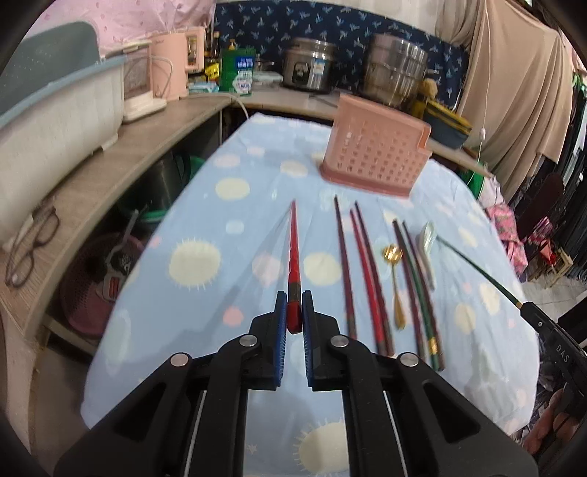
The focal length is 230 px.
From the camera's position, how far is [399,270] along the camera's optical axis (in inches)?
10.75

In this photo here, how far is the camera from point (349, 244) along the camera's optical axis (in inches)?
11.36

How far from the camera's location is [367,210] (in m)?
0.345

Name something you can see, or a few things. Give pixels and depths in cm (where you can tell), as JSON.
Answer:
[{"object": "red chopstick", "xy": [294, 253]}, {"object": "tablecloth", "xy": [206, 206], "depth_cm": 29.3}, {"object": "gold spoon", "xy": [392, 254], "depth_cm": 28.1}, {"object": "white ceramic spoon", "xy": [427, 250], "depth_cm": 30.5}, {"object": "pink utensil basket", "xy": [374, 156], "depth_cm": 33.6}]

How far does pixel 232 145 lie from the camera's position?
414mm

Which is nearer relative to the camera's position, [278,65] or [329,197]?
[329,197]

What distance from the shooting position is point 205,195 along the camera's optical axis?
1.012ft

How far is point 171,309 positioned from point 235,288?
0.234 ft

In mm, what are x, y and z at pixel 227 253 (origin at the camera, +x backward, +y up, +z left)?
(-248, -17, 75)

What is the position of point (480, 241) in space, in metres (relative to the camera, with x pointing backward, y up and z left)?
(-0.355, -0.008, -0.391)

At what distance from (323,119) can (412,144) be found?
0.419 m

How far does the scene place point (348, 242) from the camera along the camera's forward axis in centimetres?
29.2

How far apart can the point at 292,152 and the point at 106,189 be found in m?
0.343

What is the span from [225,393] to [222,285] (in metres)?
0.182

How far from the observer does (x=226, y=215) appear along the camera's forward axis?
28.7cm

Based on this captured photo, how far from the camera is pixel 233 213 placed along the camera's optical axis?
291mm

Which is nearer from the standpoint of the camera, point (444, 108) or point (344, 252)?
point (344, 252)

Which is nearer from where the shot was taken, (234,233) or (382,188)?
(234,233)
